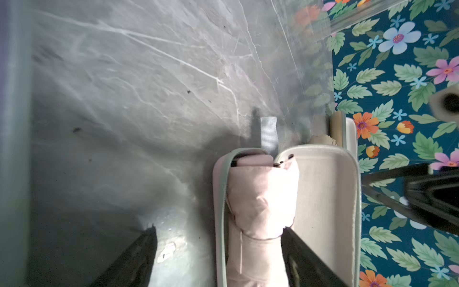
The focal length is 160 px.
Does the gripper's current heading miss the umbrella at pixel (263, 198) by a distance exceeding 0.7 inches?
1: Yes
2: No

1

Say the robot moves its gripper 2 inches forward in the direction it's pointing. Would the fingertips end up short of where they'd be level with the open pink sleeve at pixel (220, 198)?
1: Yes
2: No

2

